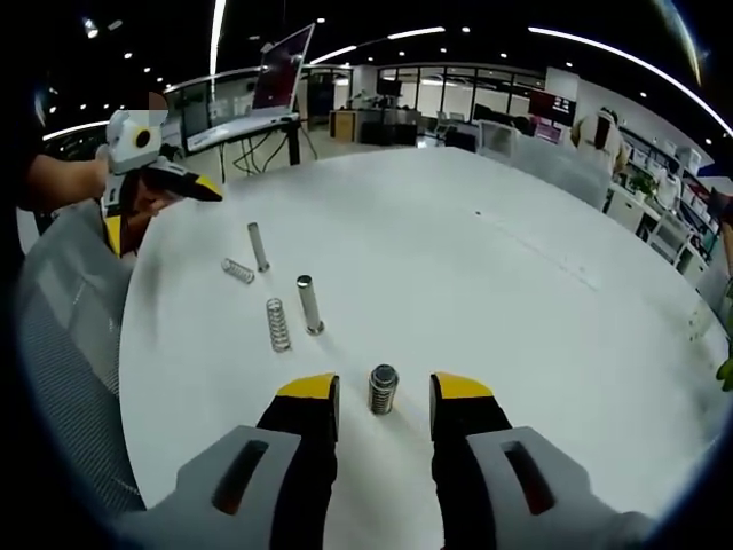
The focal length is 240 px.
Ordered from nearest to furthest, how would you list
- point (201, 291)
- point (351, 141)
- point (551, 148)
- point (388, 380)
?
point (388, 380) → point (201, 291) → point (551, 148) → point (351, 141)

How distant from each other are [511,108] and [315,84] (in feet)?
14.854

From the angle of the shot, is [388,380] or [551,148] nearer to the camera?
[388,380]

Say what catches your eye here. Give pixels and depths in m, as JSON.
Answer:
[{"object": "spring", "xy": [384, 397], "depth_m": 0.129}]

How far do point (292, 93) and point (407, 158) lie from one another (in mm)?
446

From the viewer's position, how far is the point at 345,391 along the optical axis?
0.166m

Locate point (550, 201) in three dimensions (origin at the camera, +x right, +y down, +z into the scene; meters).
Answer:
(0.534, -0.210, 0.582)

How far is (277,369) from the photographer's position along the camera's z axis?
17.4 centimetres

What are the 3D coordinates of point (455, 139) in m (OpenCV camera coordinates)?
(1.529, -2.510, 4.021)

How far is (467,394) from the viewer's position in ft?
0.261

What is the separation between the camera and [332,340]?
0.660ft

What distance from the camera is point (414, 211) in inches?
16.09

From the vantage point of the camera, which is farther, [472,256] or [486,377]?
[472,256]

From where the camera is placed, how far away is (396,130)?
443.6 centimetres

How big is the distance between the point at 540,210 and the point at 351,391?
0.596 meters

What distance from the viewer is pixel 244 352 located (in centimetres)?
18.1

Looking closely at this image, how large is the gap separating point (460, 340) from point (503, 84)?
6.049m

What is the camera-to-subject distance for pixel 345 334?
207 millimetres
